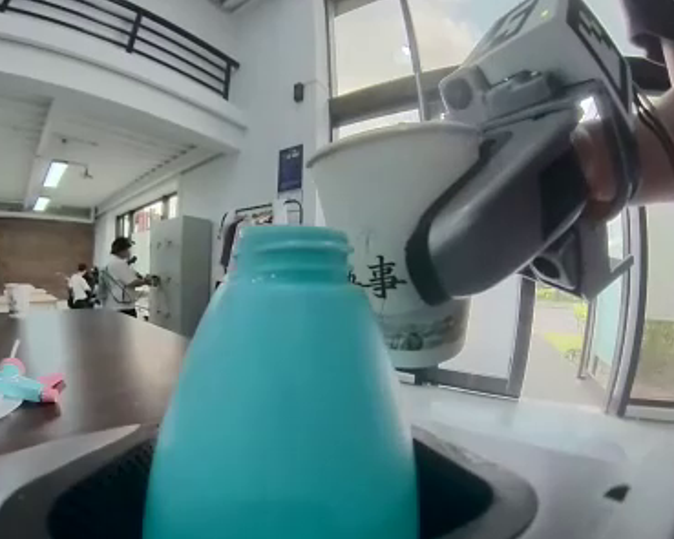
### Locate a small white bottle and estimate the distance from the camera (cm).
Can't see any small white bottle

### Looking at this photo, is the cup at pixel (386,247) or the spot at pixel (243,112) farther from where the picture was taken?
spot at pixel (243,112)

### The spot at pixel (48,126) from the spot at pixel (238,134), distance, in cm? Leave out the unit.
212

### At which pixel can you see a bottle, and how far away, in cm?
(280,494), 5cm

